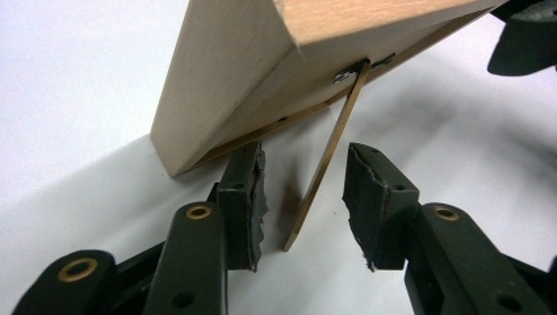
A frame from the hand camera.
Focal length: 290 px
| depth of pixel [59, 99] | 15.4 cm |
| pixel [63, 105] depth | 15.2 cm |
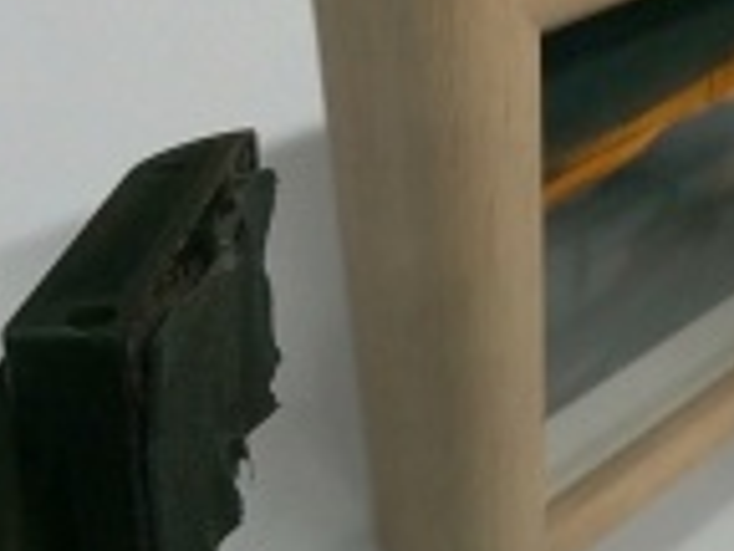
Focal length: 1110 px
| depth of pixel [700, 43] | 17.8 cm |
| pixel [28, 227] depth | 24.1 cm |
